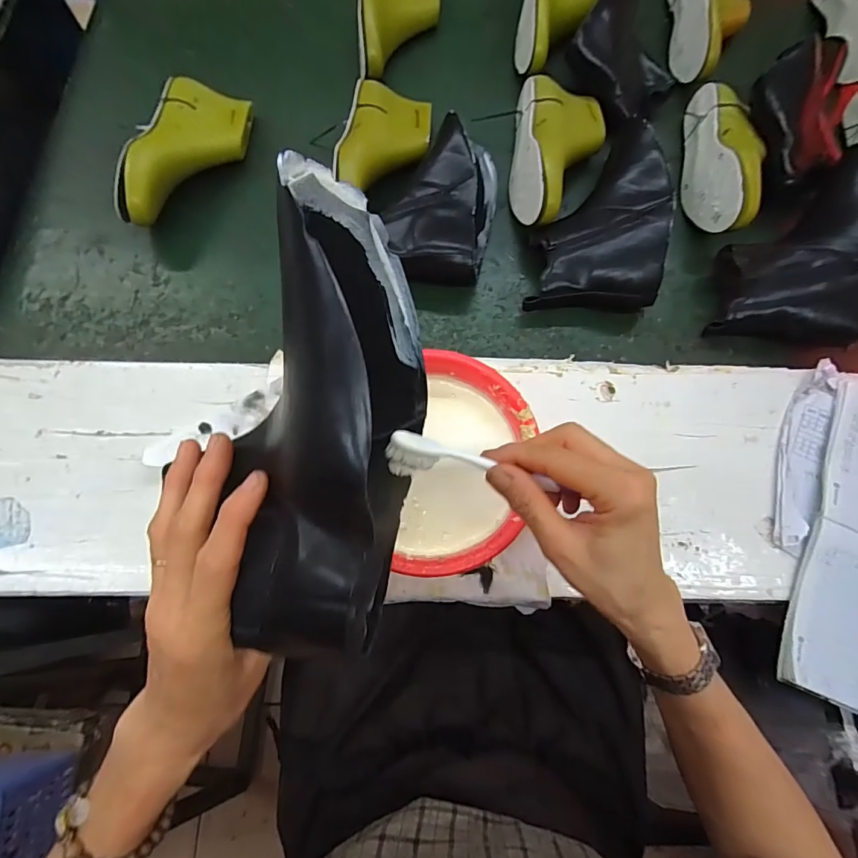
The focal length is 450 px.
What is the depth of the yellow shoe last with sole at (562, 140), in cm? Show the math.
Edge pixels: (545, 75), (529, 226)
Actual size: about 19.1 cm
Size in the image = sqrt((545 - 529)^2 + (226 - 75)^2) = 152 px
Depth = focal length * actual size / size in the image = 450 * 19.1 / 152 = 56.5 cm
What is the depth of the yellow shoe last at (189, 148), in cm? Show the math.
Edge pixels: (223, 94), (136, 225)
Actual size: about 19.9 cm
Size in the image = sqrt((223 - 136)^2 + (225 - 94)^2) = 157 px
Depth = focal length * actual size / size in the image = 450 * 19.9 / 157 = 57.0 cm
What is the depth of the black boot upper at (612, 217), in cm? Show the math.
Edge pixels: (634, 117), (597, 309)
Actual size: about 23.6 cm
Size in the image = sqrt((634 - 597)^2 + (309 - 117)^2) = 196 px
Depth = focal length * actual size / size in the image = 450 * 23.6 / 196 = 54.2 cm
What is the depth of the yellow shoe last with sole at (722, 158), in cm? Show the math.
Edge pixels: (725, 84), (717, 233)
Actual size: about 19.1 cm
Size in the image = sqrt((725 - 717)^2 + (233 - 84)^2) = 149 px
Depth = focal length * actual size / size in the image = 450 * 19.1 / 149 = 57.7 cm
